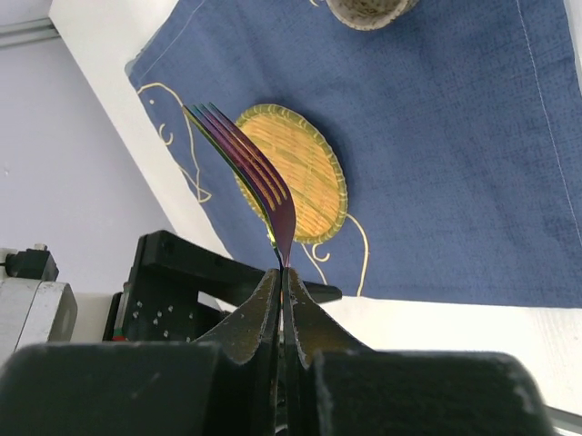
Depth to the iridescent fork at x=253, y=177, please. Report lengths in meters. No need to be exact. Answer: It's roughly 0.13 meters from the lens.
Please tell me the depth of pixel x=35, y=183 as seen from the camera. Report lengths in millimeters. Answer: Around 683 millimeters.
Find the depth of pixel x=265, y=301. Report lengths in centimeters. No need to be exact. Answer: The camera is 10 centimeters from pixel x=265, y=301.
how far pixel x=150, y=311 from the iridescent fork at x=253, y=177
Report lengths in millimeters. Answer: ~110 millimeters
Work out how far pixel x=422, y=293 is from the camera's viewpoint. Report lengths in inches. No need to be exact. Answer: That's 16 inches.
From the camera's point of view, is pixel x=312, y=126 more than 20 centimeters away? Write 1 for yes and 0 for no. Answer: 1
